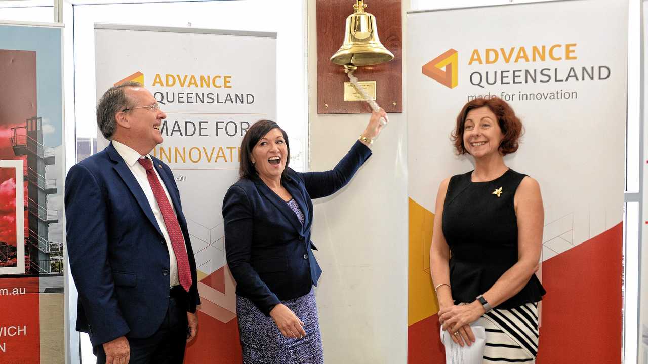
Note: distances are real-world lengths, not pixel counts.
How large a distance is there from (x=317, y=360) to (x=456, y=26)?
1784mm

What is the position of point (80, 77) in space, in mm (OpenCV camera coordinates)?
(-1527, -655, 2910)

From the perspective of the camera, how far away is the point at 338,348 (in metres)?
2.65

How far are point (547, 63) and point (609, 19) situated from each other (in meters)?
0.34

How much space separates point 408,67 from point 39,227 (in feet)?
6.89

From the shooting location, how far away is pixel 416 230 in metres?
2.43

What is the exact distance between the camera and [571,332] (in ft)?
7.47

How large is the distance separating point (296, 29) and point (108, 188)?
166cm

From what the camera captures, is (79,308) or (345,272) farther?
(345,272)

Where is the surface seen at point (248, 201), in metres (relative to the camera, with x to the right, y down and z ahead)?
(-0.33, 0.08, 2.00)

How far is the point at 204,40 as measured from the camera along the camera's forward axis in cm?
247

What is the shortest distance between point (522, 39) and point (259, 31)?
136cm

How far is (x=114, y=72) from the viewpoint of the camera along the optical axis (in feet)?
7.89

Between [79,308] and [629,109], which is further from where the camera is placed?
[629,109]

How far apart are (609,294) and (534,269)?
1.93ft

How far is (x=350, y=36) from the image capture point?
2.29 meters

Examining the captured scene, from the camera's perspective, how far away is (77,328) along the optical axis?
68.7 inches

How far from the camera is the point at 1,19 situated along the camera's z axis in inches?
92.4

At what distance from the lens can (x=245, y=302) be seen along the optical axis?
207cm

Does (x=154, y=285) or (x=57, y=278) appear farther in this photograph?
(x=57, y=278)

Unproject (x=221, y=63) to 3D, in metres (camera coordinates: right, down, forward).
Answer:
(-0.55, -0.64, 2.50)
